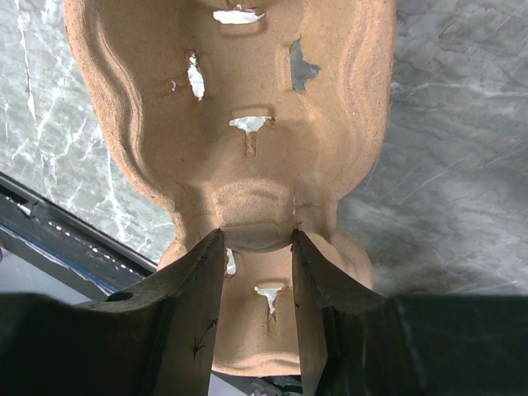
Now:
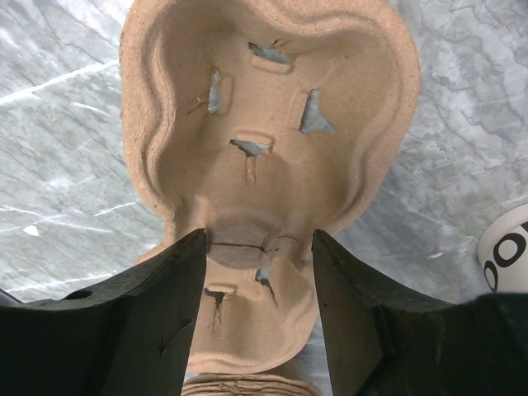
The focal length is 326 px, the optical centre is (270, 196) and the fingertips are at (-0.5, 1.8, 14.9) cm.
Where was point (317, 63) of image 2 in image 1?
[289, 10]
